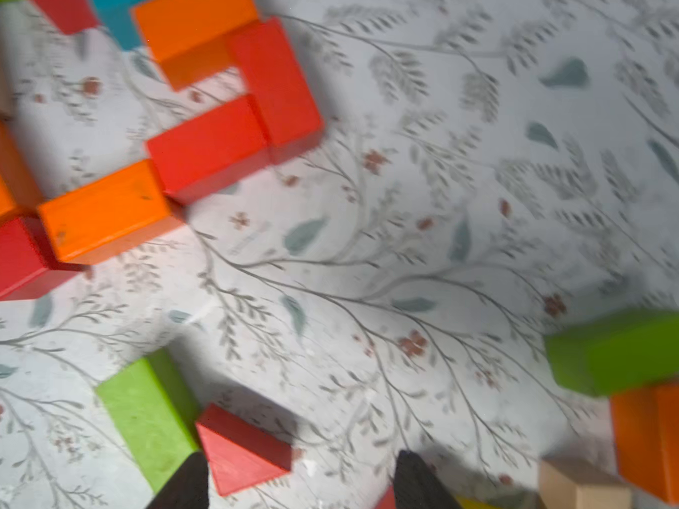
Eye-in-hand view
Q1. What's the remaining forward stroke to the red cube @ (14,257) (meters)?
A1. The gripper's remaining advance to be level with the red cube @ (14,257) is 0.092 m.

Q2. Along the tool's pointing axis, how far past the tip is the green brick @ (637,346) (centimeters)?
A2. The approach depth from the fingertips to the green brick @ (637,346) is about 8.6 cm.

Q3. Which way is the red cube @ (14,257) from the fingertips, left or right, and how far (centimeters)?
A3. Laterally, the red cube @ (14,257) lies away from the gripper tips by 14.8 cm left.

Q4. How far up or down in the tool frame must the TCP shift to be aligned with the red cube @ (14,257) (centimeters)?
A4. In the end effector's frame, the vertical correction needed to align with the red cube @ (14,257) is 2.3 cm up.

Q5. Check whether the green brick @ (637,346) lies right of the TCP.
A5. Yes

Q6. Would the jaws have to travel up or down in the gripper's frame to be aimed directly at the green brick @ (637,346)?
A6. In the tool frame, the vertical direction toward the green brick @ (637,346) is down.

